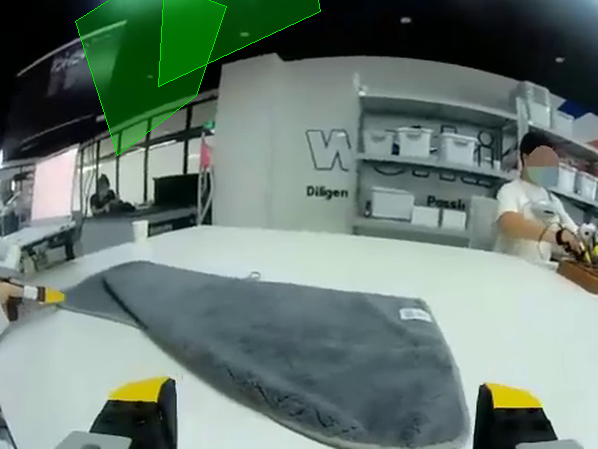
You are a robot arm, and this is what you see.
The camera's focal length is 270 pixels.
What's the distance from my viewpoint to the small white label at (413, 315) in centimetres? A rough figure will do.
around 37 centimeters
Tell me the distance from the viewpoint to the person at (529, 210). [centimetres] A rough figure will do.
around 92 centimeters
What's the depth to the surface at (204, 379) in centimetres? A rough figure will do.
around 23 centimeters
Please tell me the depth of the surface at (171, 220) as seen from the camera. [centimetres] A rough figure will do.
around 273 centimeters
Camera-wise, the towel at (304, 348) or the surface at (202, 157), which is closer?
the towel at (304, 348)
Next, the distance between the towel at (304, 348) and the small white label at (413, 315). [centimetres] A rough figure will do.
around 19 centimeters
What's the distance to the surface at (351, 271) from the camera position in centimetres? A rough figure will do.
around 62 centimeters
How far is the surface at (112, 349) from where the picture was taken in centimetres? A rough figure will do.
around 26 centimeters
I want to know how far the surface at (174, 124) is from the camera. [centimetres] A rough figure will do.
around 394 centimeters
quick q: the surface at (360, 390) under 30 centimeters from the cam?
yes
